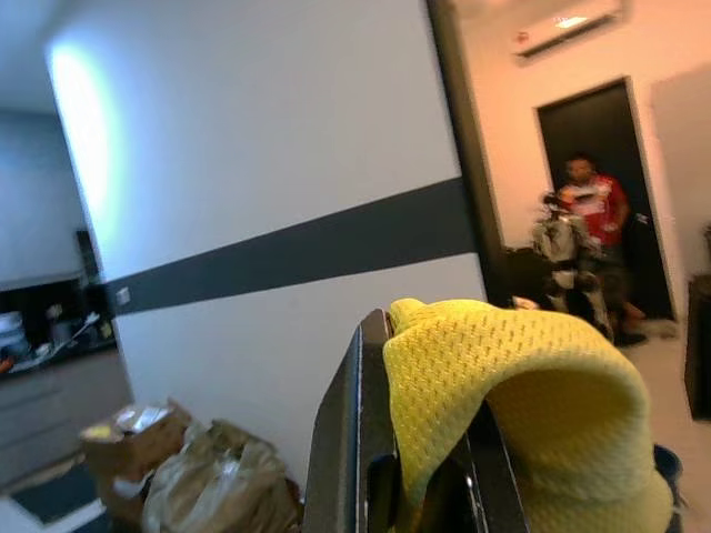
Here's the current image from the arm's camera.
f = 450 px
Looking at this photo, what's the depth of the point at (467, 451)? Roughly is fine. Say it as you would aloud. Six centimetres
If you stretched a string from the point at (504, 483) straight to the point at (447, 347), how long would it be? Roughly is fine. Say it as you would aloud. Two centimetres
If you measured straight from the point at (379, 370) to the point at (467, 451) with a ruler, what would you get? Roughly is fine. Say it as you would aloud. Two centimetres
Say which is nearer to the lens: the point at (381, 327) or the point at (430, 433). The point at (430, 433)
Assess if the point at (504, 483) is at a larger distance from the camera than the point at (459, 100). No
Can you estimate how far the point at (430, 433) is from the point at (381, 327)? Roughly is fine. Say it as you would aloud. Three centimetres
